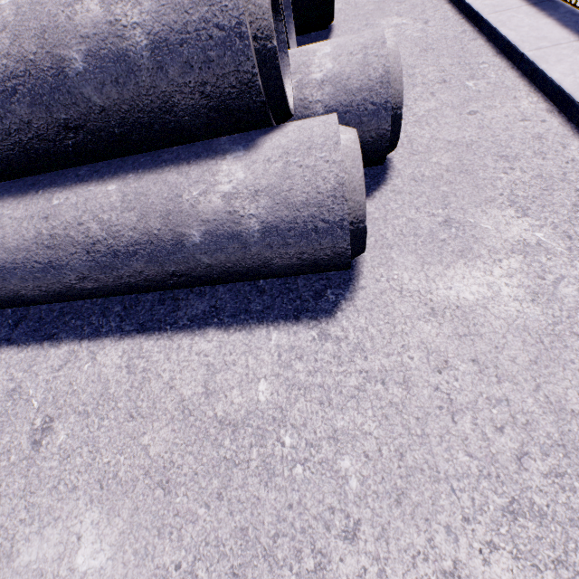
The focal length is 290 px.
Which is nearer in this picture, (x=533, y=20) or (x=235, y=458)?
(x=235, y=458)

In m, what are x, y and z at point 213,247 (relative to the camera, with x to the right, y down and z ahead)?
(-0.48, -0.27, 1.84)

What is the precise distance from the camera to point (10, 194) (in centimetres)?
204

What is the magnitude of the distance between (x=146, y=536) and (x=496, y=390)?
2.11m

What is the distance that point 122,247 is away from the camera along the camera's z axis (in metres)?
1.90

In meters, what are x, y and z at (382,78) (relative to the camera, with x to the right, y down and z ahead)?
(0.70, -1.60, 2.19)

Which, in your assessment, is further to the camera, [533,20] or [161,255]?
[533,20]

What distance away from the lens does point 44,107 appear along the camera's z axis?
1.69 metres

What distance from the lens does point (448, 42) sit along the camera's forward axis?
3.97 m

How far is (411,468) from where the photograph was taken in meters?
1.52

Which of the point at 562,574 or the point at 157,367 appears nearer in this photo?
the point at 562,574

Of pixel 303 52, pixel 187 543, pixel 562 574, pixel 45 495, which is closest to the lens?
pixel 562 574

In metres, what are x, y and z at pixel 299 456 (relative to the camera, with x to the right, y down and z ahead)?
(0.06, 0.95, 1.65)

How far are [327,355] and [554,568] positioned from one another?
1350 mm

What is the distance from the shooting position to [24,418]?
2.14m

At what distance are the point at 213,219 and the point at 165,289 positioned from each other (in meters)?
0.91

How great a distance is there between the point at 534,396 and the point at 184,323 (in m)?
2.32

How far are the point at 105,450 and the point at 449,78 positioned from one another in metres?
5.02

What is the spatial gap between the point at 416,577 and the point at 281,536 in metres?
0.64

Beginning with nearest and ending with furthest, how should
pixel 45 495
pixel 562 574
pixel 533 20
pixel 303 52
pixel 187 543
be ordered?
pixel 562 574, pixel 187 543, pixel 45 495, pixel 303 52, pixel 533 20

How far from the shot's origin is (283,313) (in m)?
2.18

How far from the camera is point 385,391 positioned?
1747 millimetres

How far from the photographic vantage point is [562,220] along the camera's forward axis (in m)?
2.13
